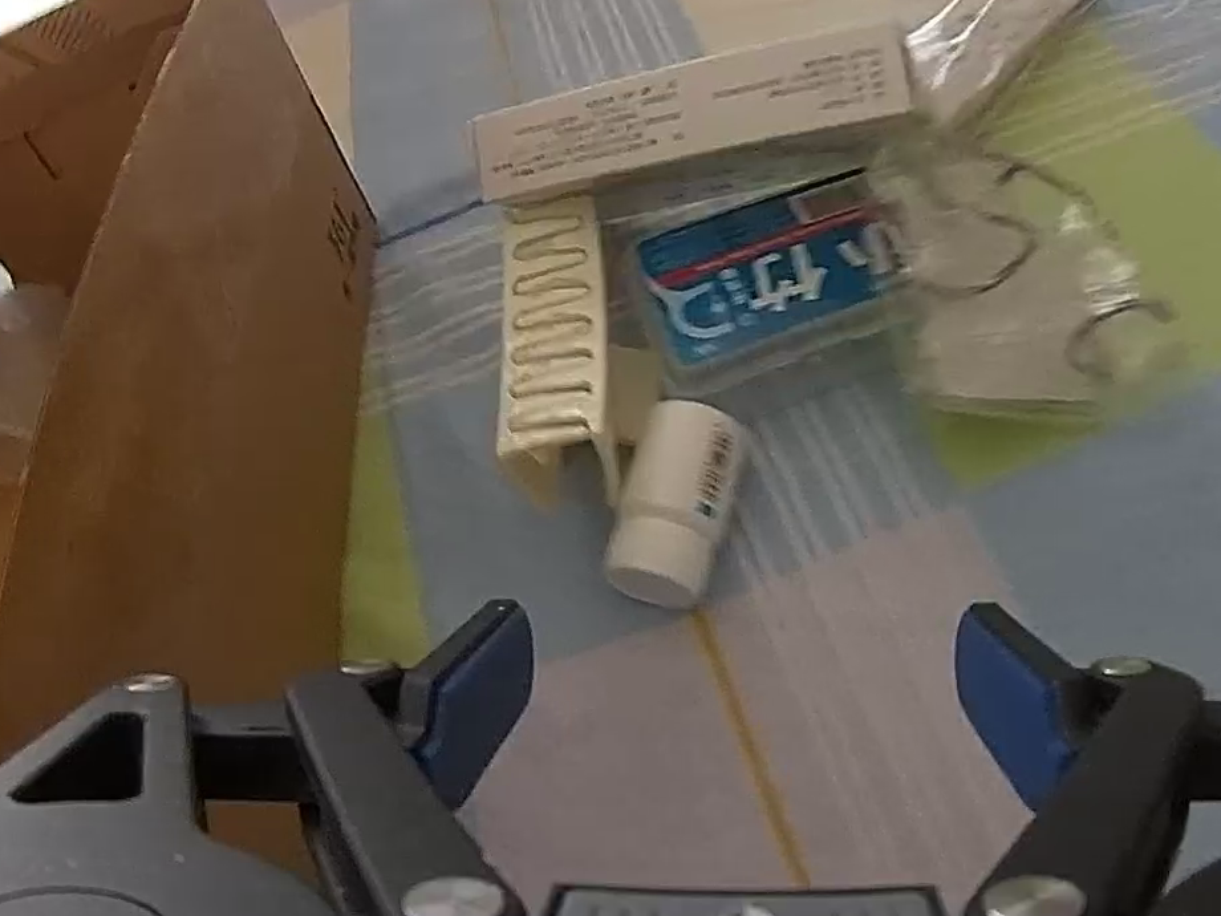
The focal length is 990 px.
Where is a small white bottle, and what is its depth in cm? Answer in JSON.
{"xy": [681, 482], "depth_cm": 23.8}
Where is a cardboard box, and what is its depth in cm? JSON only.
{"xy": [142, 153], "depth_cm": 18.1}
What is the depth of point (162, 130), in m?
0.191
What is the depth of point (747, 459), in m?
0.267
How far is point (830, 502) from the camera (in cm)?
25.7
